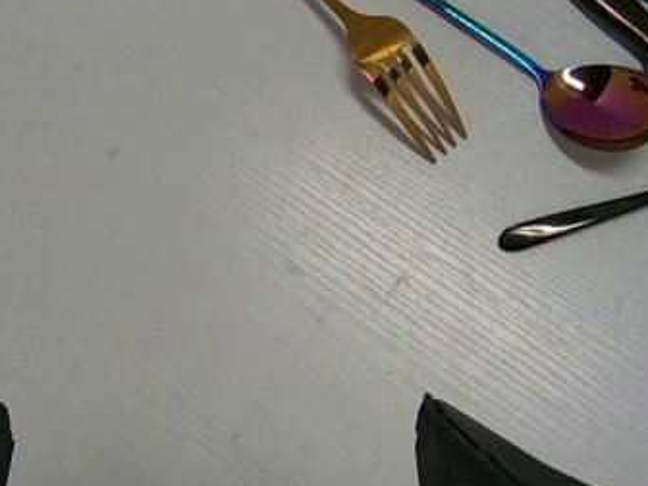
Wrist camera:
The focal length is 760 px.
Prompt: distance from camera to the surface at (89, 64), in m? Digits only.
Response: 0.368

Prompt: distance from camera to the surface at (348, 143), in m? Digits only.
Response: 0.352

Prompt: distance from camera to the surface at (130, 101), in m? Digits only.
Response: 0.363

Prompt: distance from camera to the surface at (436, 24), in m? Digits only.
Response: 0.363

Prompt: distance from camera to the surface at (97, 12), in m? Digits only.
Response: 0.374

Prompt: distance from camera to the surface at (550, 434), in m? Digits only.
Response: 0.319

